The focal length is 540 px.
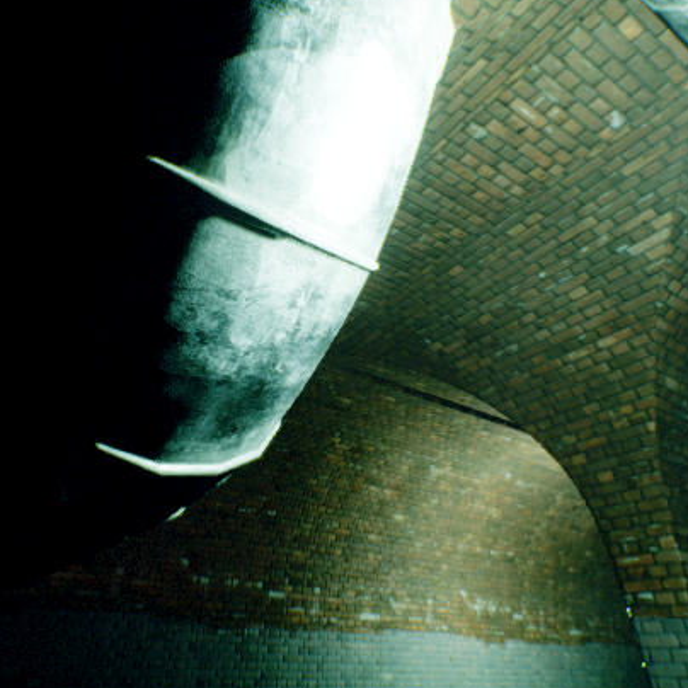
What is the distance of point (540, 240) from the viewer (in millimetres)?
4266

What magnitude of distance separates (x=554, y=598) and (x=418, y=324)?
8147 millimetres

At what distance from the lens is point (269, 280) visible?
0.91 m

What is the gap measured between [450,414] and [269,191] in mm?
6673

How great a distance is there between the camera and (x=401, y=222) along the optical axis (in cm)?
421

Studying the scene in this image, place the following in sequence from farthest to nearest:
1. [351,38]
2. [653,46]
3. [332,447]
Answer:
[332,447], [653,46], [351,38]

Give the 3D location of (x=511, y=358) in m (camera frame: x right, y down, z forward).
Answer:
(1.51, 0.12, 5.06)

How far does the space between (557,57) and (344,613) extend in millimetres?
7489

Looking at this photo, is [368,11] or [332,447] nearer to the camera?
[368,11]

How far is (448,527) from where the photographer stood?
940 centimetres

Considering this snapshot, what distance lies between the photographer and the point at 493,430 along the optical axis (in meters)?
7.75

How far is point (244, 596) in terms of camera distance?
284 inches

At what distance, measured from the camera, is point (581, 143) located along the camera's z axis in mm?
3584

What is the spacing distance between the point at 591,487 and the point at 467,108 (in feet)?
11.0

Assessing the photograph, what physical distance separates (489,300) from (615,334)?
3.29 feet

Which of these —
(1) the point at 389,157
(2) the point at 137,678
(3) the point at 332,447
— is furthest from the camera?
(3) the point at 332,447

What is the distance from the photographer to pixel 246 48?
0.84m

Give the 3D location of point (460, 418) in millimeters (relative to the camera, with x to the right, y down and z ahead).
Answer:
(1520, 964, 7375)

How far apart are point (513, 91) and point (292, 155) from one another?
9.38 ft

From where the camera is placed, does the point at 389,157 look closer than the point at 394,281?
Yes

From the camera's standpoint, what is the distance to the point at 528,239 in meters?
4.28

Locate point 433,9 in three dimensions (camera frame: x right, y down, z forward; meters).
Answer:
(0.17, -0.64, 1.02)
